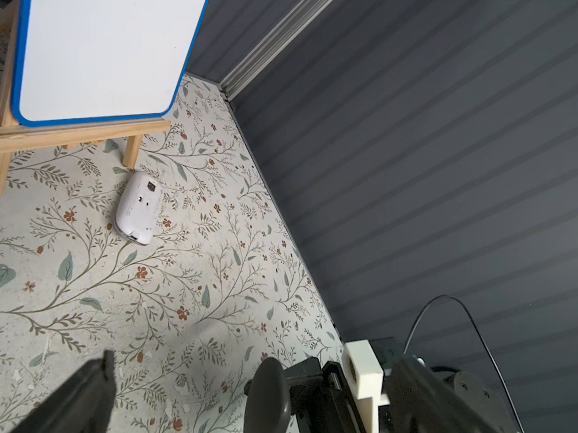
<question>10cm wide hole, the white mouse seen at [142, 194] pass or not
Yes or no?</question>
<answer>yes</answer>
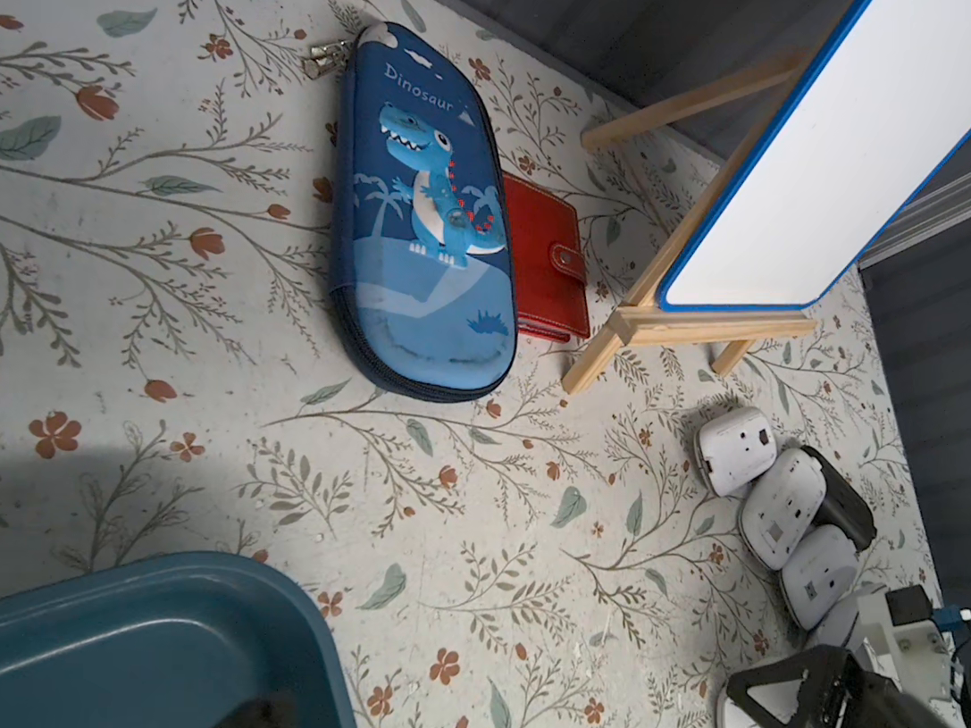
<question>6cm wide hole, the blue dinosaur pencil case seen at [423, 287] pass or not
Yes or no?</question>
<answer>no</answer>
